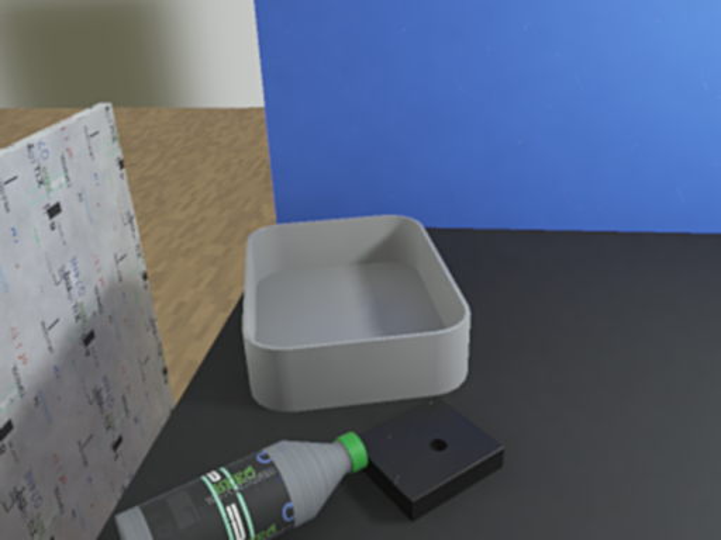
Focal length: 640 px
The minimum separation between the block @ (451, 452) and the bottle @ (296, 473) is 0.7 cm.
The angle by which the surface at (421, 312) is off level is 0°.
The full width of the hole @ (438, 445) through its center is 1.5 cm.
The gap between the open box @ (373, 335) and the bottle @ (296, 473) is 8.2 cm.
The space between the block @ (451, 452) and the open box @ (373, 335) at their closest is 2.8 cm.
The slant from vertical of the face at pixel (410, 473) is 90°.
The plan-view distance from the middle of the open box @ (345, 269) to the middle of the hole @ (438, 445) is 24.7 cm.
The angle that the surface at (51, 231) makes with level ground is 90°.
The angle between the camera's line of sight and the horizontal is 27°.
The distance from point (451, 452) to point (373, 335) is 21.9 cm.
